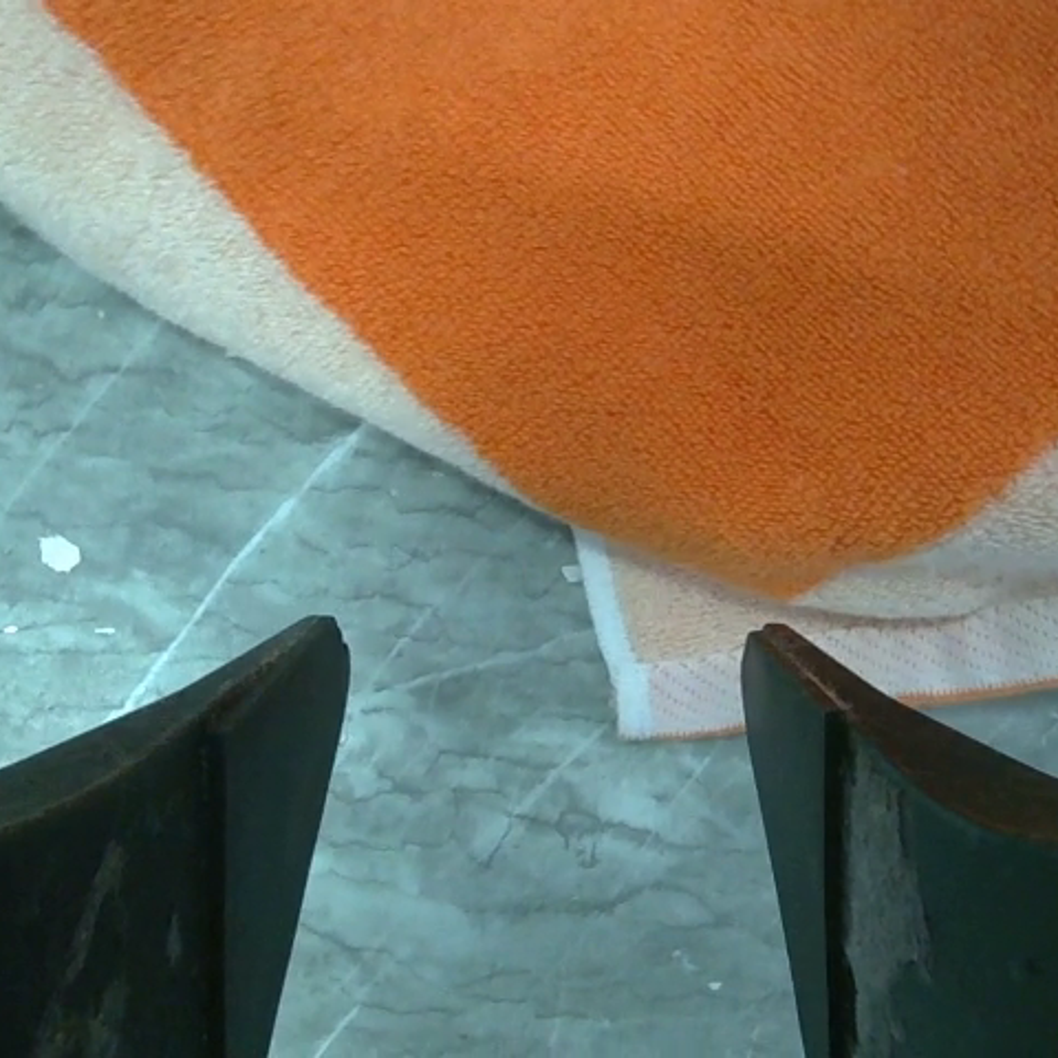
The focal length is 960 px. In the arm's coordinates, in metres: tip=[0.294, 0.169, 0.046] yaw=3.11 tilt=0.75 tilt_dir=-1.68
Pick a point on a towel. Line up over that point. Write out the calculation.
Towel: at (948, 309)
Where the gripper would land: (537, 594)
Error right in the picture: about 0.064 m
Error up in the picture: about 0.052 m
Picture right, in the arm's axes = (cos(yaw), sin(yaw)) = (cos(3.11), sin(3.11)) = (-1.000, 0.032)
Picture up, in the arm's axes = (-sin(yaw), cos(yaw)) = (-0.032, -1.000)
Move = error right * picture right + error up * picture up = 0.064 * (-1.000, 0.032) + 0.052 * (-0.032, -1.000) = (-0.066, -0.050) m
Target = tip + move = (0.294, 0.169) + (-0.066, -0.050) = (0.228, 0.119) m
Length of the move = sqrt((-0.066)^2 + (-0.050)^2) = 0.083 m
Lined up before moving (within 0.02 m)? 0.083 >= 0.02, so no
